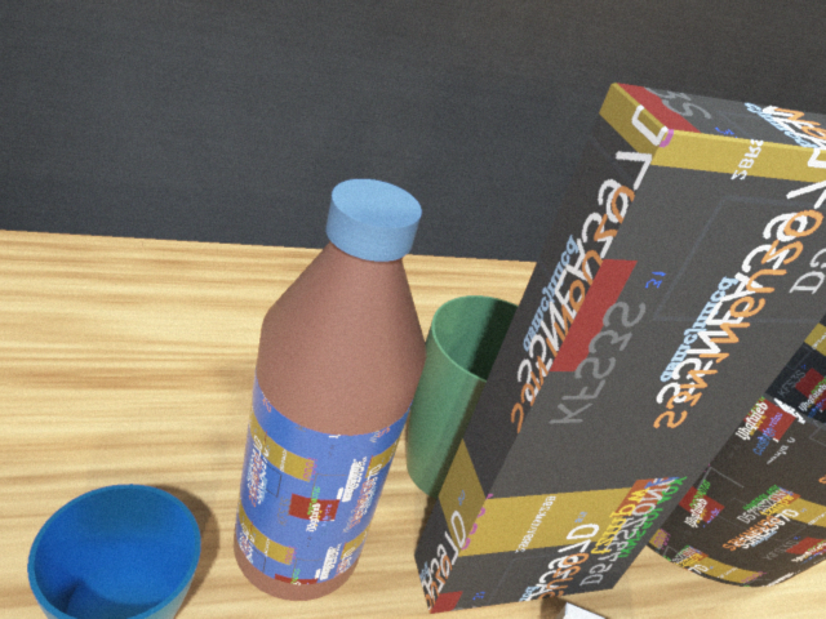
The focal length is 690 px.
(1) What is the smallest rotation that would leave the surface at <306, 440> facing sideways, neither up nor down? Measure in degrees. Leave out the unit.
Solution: 0
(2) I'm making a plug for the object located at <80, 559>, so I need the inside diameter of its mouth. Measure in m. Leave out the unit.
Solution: 0.059
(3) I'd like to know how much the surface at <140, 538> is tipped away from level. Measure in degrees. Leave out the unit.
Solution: 77
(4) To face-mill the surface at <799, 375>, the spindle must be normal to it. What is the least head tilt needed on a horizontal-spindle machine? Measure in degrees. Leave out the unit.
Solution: 9
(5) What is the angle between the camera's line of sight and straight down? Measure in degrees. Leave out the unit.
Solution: 53
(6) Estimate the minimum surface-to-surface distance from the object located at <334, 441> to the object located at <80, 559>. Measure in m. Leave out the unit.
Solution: 0.021
